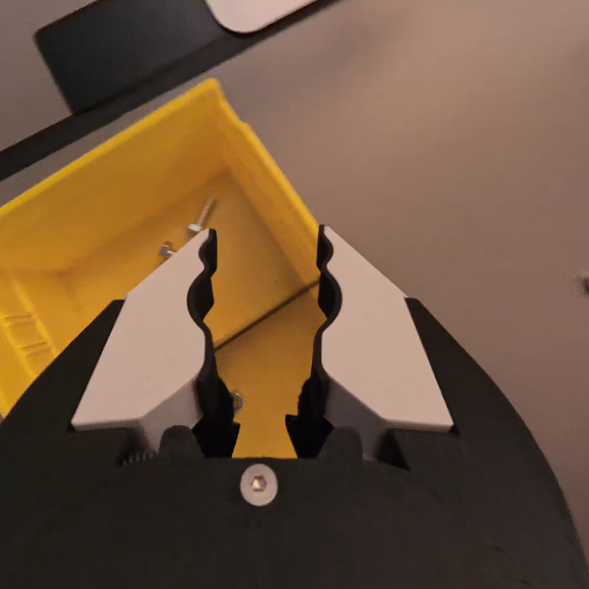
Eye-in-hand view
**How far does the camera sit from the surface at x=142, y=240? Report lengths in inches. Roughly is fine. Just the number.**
11

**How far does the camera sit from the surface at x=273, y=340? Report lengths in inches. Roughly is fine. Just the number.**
11

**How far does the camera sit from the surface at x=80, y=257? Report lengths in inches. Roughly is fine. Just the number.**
11

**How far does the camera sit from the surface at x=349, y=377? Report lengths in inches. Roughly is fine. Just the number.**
3

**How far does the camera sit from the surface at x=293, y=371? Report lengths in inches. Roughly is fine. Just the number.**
12

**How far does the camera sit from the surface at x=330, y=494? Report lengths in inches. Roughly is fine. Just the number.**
2

